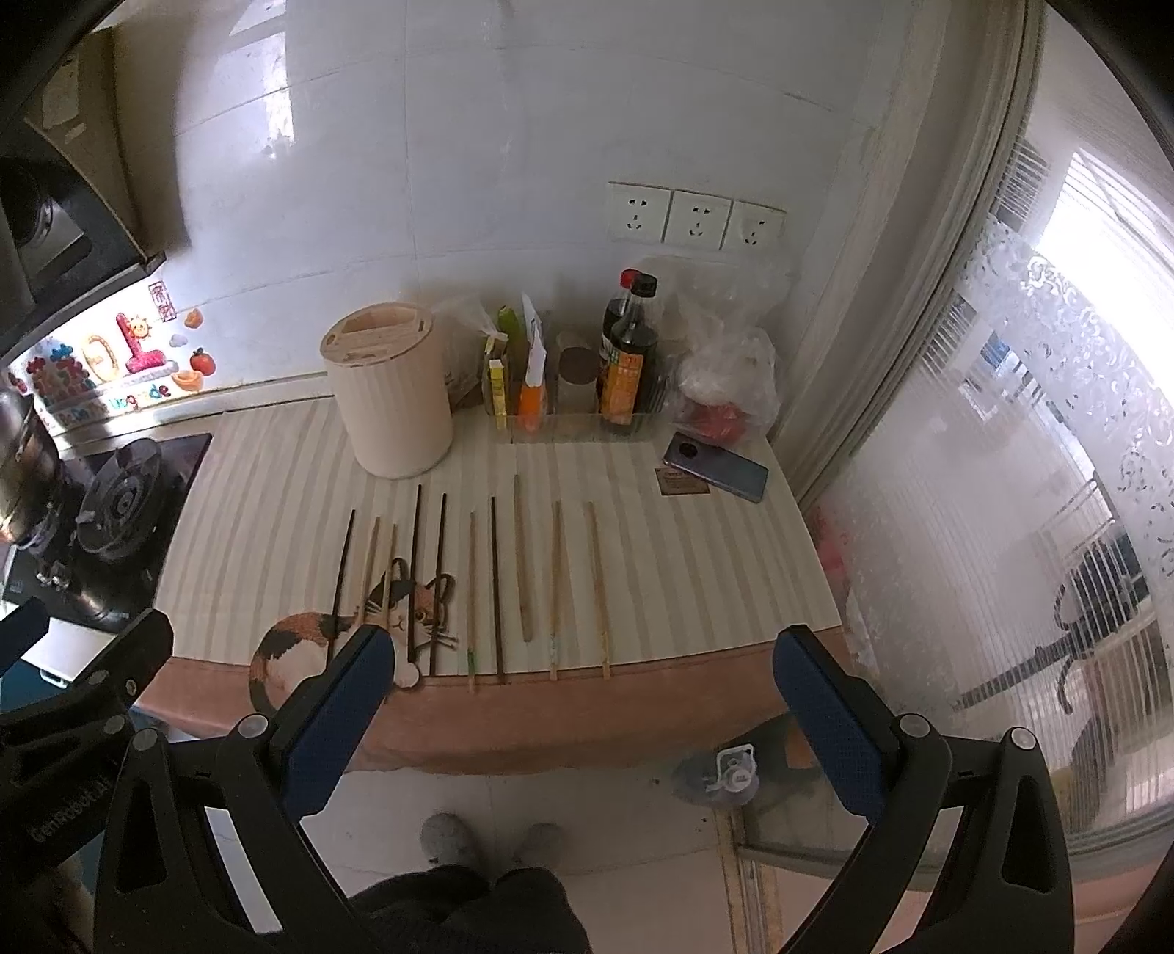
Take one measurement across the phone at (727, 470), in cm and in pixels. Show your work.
True size ≈ 15.0 cm
Edges: (667, 447), (765, 486)
Size in pixels = sqrt((765 - 667)^2 + (486 - 447)^2) = 105 px
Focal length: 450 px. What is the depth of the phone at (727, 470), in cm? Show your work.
Distance = focal length * true size / size in pixels = 450 * 15.0 / 105 = 64.3 cm
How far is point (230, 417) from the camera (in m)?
0.595
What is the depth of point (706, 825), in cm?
86.5
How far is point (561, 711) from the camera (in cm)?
41.2
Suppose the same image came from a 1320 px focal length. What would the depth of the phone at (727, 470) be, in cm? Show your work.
Distance = focal length * true size / size in pixels = 1320 * 15.0 / 105 = 188.6 cm
